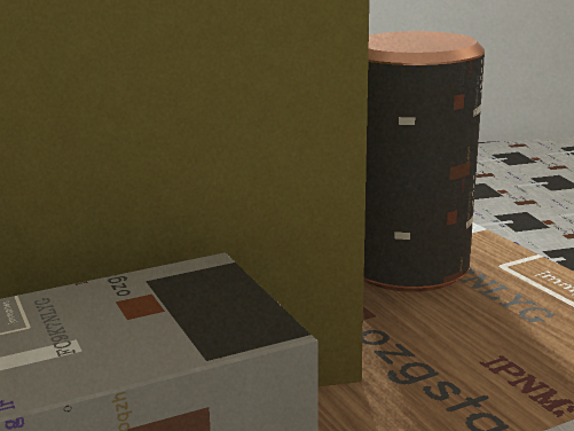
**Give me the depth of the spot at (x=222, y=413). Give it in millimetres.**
239

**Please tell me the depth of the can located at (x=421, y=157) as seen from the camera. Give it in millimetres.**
405

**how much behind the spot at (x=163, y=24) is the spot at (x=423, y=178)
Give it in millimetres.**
120

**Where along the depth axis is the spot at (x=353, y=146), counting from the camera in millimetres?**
320

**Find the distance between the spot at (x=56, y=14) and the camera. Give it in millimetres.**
281

